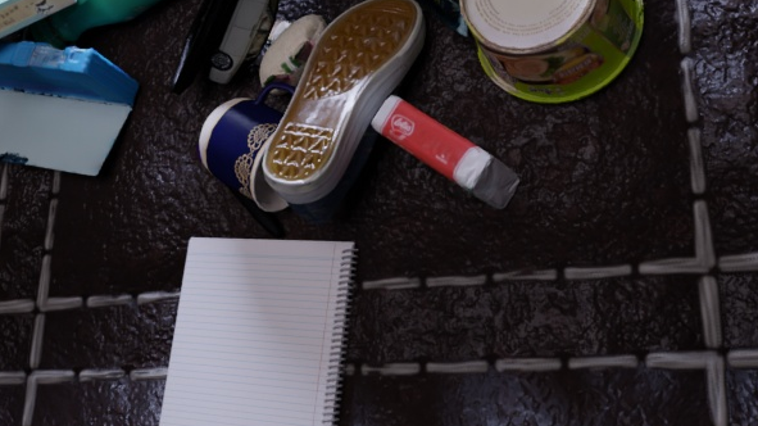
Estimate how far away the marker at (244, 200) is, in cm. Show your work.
Edge pixels: (245, 153), (276, 238)
Physical size across the line of sight ≈ 8.5 cm
Apparent size = sqrt((276 - 245)^2 + (238 - 153)^2) = 90 px
Focal length ≈ 1180 px
Distance from the camera = focal length * physical size / apparent size = 1180 * 8.5 / 90 = 111.4 cm
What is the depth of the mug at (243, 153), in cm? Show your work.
Edge pixels: (275, 81), (275, 213)
Physical size across the line of sight ≈ 12.0 cm
Apparent size = 213 - 81 = 132 px
Distance from the camera = focal length * physical size / apparent size = 1180 * 12.0 / 132 = 107.3 cm
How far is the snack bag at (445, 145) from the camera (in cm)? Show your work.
Edge pixels: (380, 107), (513, 195)
Physical size across the line of sight ≈ 13.4 cm
Apparent size = sqrt((513 - 380)^2 + (195 - 107)^2) = 159 px
Distance from the camera = focal length * physical size / apparent size = 1180 * 13.4 / 159 = 99.4 cm
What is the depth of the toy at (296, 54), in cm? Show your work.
Edge pixels: (300, 17), (264, 86)
Physical size across the line of sight ≈ 7.4 cm
Apparent size = sqrt((300 - 264)^2 + (86 - 17)^2) = 78 px
Distance from the camera = focal length * physical size / apparent size = 1180 * 7.4 / 78 = 111.9 cm
